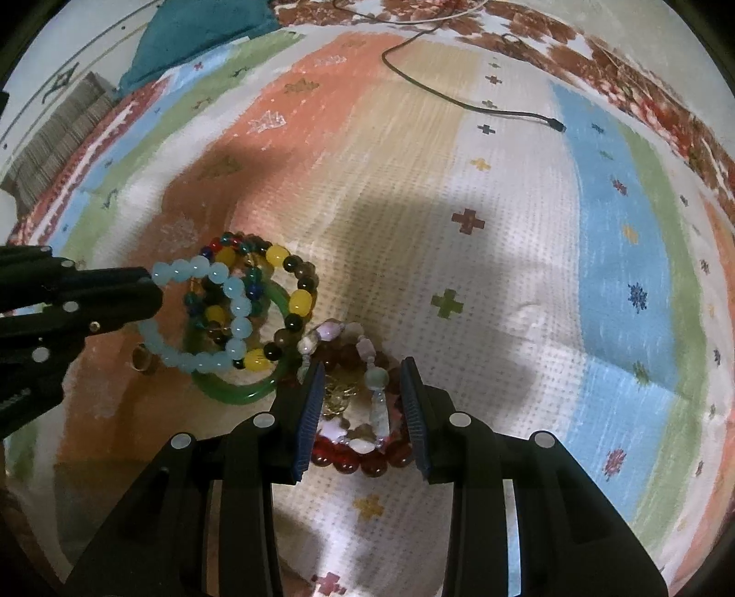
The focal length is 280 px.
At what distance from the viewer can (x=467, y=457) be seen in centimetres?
6.1

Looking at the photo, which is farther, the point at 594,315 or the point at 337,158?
the point at 337,158

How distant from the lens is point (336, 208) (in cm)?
16.7

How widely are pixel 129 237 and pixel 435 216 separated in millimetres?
240

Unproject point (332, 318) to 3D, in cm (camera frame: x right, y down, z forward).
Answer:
(-1.7, 0.9, 14.3)

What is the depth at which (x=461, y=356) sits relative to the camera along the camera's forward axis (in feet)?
0.428

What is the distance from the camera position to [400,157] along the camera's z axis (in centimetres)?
18.0

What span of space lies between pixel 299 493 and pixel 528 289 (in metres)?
0.162

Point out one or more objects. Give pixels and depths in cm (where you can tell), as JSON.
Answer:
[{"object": "pale stone bracelet", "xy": [376, 378]}, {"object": "dark red glass bead bracelet", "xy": [359, 462]}, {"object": "small gold charm", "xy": [338, 395], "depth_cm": 13.0}]

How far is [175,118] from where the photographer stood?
0.236 metres

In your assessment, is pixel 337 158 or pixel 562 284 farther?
pixel 337 158

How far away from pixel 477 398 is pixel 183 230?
0.705ft

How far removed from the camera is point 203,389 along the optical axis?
134 mm

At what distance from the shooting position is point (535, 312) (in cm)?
13.3

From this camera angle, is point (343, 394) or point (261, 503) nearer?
point (261, 503)

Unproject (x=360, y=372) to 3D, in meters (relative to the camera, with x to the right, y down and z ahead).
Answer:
(-0.003, 0.034, 0.132)

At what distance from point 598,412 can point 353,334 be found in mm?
148

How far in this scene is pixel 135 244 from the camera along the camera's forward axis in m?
0.167
